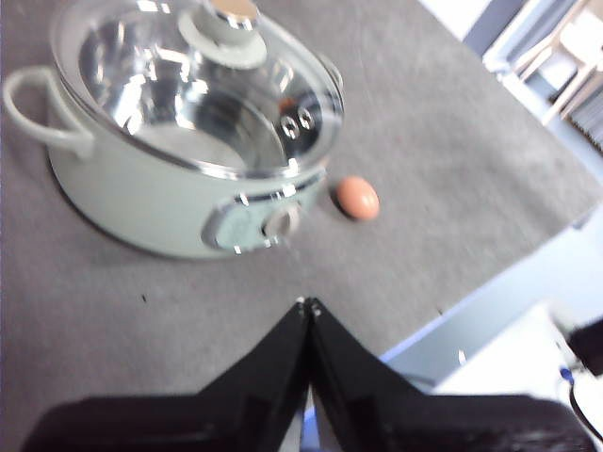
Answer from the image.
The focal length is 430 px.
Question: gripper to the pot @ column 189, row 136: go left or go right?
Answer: Looks like left.

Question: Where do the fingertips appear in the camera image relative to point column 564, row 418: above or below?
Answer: The fingertips appear above point column 564, row 418 in the camera image.

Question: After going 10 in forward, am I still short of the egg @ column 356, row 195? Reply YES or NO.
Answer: YES

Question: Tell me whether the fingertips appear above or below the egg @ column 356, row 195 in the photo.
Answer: The fingertips appear below the egg @ column 356, row 195 in the photo.

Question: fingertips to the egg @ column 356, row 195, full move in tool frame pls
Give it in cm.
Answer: Move the gripper 5.9 cm to the right, 7.5 cm down and 38.6 cm forward.

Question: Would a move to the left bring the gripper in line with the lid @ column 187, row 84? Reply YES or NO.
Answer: YES

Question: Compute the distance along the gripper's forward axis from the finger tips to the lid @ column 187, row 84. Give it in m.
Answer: Approx. 0.352 m.

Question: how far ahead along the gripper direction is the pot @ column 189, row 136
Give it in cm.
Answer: Roughly 36.6 cm ahead of the tips.

